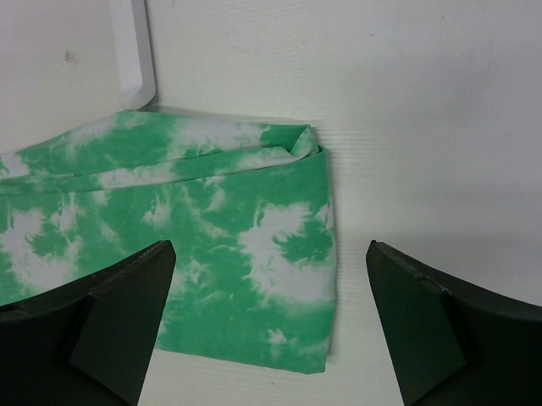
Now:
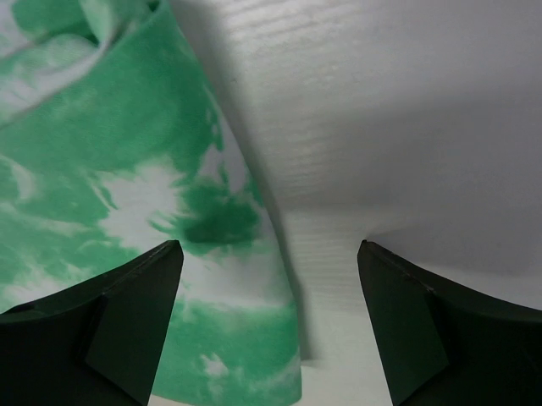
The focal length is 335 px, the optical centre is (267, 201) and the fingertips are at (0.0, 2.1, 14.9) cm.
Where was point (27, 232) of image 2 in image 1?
[189, 231]
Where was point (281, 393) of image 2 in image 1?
[316, 358]
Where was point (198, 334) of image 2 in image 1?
[269, 316]
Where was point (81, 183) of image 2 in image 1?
[251, 207]
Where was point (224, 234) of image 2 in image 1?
[313, 249]
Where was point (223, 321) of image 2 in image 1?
[289, 309]
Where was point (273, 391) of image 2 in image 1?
[312, 355]
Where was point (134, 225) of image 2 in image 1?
[261, 238]
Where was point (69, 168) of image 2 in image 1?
[254, 198]
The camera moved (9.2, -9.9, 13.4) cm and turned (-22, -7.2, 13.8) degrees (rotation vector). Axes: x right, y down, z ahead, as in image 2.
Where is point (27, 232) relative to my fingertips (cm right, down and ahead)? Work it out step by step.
Same point in image 1: (189, 231)
Lens distortion: small
With the camera's turn undone = (189, 231) rotated by (22, 7.2, -13.8) degrees = (224, 114)
Disparity in x = 224 − 27 = 197 px
Pixels from centre = 224 − 267 = -43 px
Depth = (focal length × move right − pixels from centre × move ahead) ÷ disparity = (335 × 9.2 − (-43) × 13.4) ÷ 197 = (3082 − (-576.2)) ÷ 197 = 3658.2 ÷ 197 = 18.6 cm
Right of the camera ≈ -13.6 cm
Down from the camera ≈ 1.7 cm
From the fingertips = (right, down, depth) − fingertips = (-13.6, 1.7, 18.6) − (0.0, 2.1, 14.9) = (-13.6, -0.4, 3.7) cm
If I closed now, would that point be between the fingertips? no
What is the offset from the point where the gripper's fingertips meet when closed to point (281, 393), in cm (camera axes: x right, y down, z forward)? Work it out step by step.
Same point in image 1: (316, 358)
Lens distortion: small
With the camera's turn undone = (316, 358) rotated by (22, 7.2, -13.8) degrees = (373, 203)
Disparity in y = 203 − 393 = -190 px
Pixels from centre = 203 − 201 = 2 px
Depth = (focal length × move down − pixels from centre × move ahead) ÷ disparity = (335 × (-9.9) − 2 × 13.4) ÷ (-190) = (-3316.5 − 26.8) ÷ (-190) = -3343.3 ÷ (-190) = 17.6 cm
Right of the camera = (x − centre x) × depth ÷ focal length = (281 − 267) × 17.6 ÷ 335 = 0.7 cm
Down from the camera = (y − centre y) × depth ÷ focal length = (393 − 201) × 17.6 ÷ 335 = 10.1 cm
From the fingertips = (right, down, depth) − fingertips = (0.7, 10.1, 17.6) − (0.0, 2.1, 14.9) = (0.7, 8.0, 2.7) cm
If I closed now, would that point be between the fingertips? no
